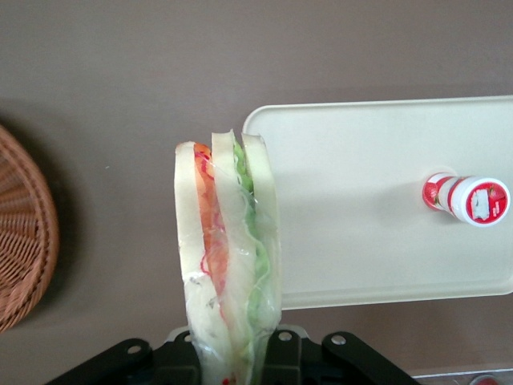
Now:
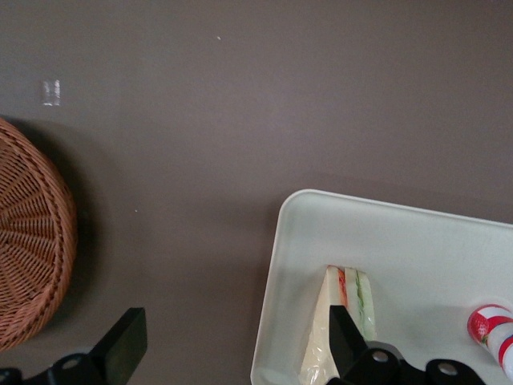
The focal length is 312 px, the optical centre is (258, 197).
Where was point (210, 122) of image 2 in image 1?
[158, 65]
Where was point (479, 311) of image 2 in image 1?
[429, 180]
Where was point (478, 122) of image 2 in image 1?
[394, 15]
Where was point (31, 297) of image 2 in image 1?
[22, 277]
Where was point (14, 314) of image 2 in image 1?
[8, 296]
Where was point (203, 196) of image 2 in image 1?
[169, 138]
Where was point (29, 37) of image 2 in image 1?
out of view
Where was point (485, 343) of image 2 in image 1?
[437, 202]
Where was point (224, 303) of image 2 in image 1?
hidden
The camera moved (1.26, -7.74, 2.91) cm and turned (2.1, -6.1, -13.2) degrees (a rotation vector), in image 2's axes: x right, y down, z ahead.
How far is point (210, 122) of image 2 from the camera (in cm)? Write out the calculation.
In image 1: (158, 65)
Lens distortion: small
With the camera's turn undone = (158, 65) rotated by (-2.1, 6.1, 13.2) degrees = (224, 66)
Disparity in y = 66 - 122 = -56 px
Pixels from centre = 66 - 197 = -131 px
Depth = (focal length * move down - pixels from centre * move ahead) / disparity = (312 * (-7.74) - (-131) * 2.91) / (-56) = (-2414.88 - (-381.21)) / (-56) = -2033.67 / (-56) = 36.3 cm
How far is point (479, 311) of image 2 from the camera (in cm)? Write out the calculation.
In image 1: (429, 180)
Lens distortion: small
With the camera's turn undone = (429, 180) rotated by (-2.1, 6.1, 13.2) degrees = (473, 237)
Disparity in y = 237 - 311 = -74 px
Pixels from centre = 237 - 197 = 40 px
Depth = (focal length * move down - pixels from centre * move ahead) / disparity = (312 * (-7.74) - 40 * 2.91) / (-74) = (-2414.88 - 116.4) / (-74) = -2531.28 / (-74) = 34.2 cm
